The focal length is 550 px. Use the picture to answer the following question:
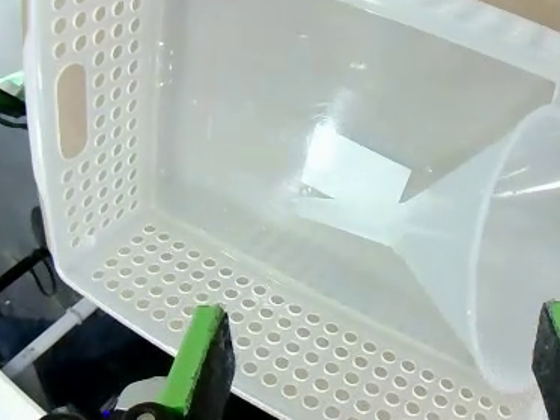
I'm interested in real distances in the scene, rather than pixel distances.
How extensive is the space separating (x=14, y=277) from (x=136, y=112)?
2047 millimetres

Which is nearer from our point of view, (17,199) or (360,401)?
(360,401)

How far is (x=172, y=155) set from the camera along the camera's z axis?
320 mm

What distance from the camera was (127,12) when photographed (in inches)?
10.09

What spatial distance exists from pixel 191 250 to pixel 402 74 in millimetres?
174

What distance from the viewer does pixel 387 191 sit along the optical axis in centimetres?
25.2

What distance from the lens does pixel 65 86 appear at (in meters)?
0.249

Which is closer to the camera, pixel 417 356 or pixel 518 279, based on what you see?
pixel 518 279

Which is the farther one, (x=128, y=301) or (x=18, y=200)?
(x=18, y=200)

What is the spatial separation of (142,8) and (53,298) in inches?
90.15

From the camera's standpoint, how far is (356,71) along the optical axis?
230 mm

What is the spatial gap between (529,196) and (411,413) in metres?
0.128

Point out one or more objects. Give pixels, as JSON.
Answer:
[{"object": "clear funnel", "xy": [511, 246]}]

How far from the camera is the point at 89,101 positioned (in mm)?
263

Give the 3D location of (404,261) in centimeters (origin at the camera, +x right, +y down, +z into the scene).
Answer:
(6.1, 2.6, 26.5)

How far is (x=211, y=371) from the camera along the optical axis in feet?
0.413

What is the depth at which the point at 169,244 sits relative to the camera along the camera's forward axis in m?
0.332

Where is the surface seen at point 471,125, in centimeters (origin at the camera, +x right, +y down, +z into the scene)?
(7.9, -3.5, 21.4)
